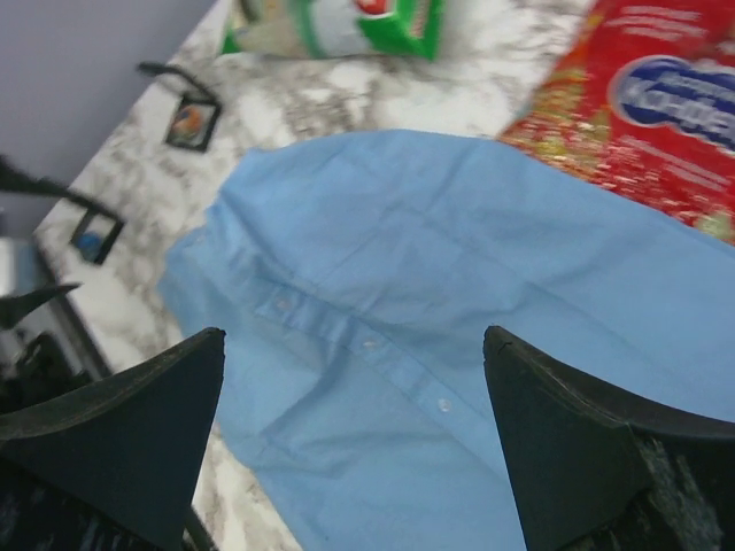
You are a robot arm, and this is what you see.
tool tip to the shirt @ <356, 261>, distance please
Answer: 7.9 inches away.
